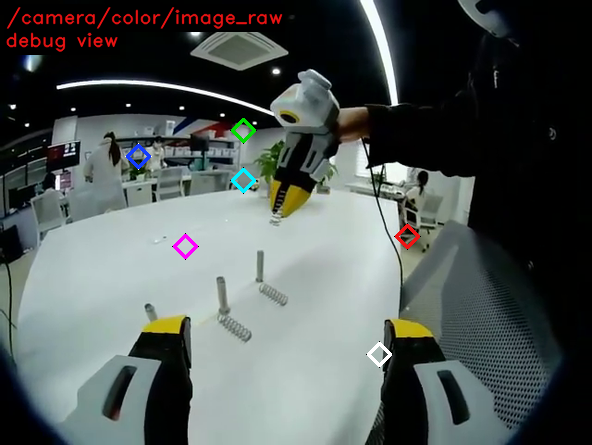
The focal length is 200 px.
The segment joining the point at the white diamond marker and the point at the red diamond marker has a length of 3.45 m.
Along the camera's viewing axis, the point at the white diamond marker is 0.19 m out.
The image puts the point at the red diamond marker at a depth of 3.04 m.
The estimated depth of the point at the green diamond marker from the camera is 6.37 m.
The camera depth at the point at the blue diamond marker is 3.63 m.
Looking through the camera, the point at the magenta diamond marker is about 0.45 m away.
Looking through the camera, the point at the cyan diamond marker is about 2.76 m away.
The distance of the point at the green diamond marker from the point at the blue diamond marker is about 3.92 m.
